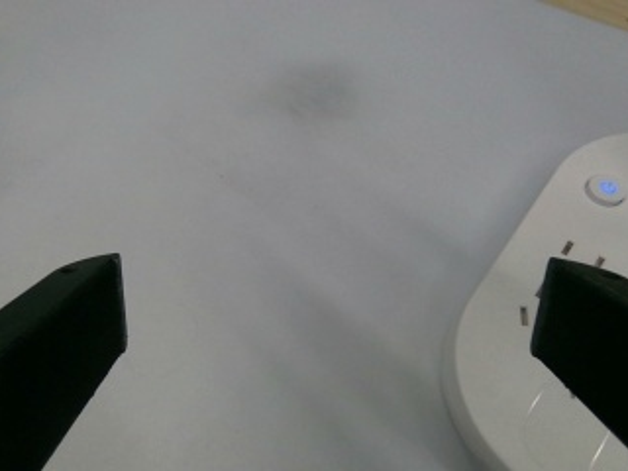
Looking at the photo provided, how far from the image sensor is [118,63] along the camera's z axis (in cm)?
31.8

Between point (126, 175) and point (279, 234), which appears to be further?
point (126, 175)

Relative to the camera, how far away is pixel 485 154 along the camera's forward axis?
250mm

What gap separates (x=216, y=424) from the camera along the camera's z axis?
0.193 meters

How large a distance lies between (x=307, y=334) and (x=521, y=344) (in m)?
0.092

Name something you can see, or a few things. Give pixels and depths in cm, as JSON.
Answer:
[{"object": "small lit blue button", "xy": [607, 187], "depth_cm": 20.0}]

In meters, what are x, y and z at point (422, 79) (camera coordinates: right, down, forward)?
(0.070, -0.101, 0.281)

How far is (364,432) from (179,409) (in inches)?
3.37

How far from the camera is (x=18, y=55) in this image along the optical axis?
335 millimetres

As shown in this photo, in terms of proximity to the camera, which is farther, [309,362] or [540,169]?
[540,169]

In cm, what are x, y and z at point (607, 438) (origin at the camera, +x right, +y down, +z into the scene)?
(10.1, 7.0, 15.4)

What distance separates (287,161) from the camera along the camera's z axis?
0.259 metres

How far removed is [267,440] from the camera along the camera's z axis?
18.8 cm

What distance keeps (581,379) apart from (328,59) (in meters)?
0.264

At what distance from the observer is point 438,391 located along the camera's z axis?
193 millimetres

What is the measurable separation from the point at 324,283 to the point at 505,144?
0.437ft

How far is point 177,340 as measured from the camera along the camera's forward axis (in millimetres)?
213

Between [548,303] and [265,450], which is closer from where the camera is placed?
[548,303]
